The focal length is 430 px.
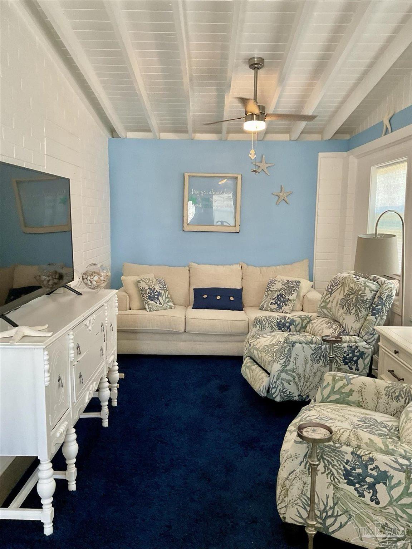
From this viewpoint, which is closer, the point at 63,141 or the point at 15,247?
the point at 15,247

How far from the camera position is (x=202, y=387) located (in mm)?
3783

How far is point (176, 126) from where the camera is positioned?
5.16m

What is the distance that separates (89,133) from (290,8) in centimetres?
237

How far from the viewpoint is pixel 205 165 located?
17.7 feet

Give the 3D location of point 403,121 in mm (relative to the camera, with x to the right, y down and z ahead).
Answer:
(1761, -1366, 3867)

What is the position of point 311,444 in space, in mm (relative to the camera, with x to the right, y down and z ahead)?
(407, 656, 1671)

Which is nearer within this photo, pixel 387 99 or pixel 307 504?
pixel 307 504

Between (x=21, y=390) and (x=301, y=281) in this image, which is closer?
(x=21, y=390)

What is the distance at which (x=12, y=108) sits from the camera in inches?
105

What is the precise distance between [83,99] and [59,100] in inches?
27.9

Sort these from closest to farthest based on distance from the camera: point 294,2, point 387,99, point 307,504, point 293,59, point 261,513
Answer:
point 307,504
point 261,513
point 294,2
point 293,59
point 387,99

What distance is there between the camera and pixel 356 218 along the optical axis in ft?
16.6

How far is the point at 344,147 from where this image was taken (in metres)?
5.37

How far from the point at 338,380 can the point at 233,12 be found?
2431 millimetres

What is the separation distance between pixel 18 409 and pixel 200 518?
1.02 meters

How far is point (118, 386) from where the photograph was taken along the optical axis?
3.73 m

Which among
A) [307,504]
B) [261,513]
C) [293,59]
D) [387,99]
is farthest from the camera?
[387,99]

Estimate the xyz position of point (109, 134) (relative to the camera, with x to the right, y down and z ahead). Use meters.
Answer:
(-1.19, -1.72, 5.32)

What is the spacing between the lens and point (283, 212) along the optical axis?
5.46 metres

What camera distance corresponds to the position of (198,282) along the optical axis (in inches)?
203

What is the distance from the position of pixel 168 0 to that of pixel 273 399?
2.85 meters

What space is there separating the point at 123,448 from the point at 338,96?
3750 millimetres
